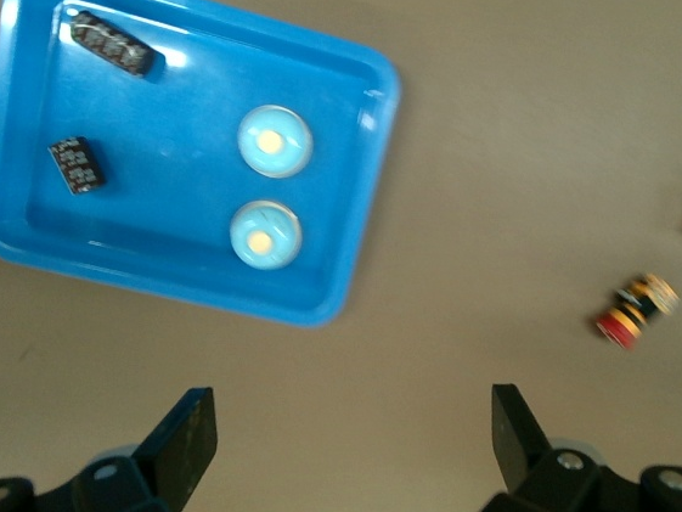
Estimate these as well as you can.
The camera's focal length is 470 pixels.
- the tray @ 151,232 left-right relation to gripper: left
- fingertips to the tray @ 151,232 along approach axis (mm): 295
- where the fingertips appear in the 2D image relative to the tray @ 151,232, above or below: below
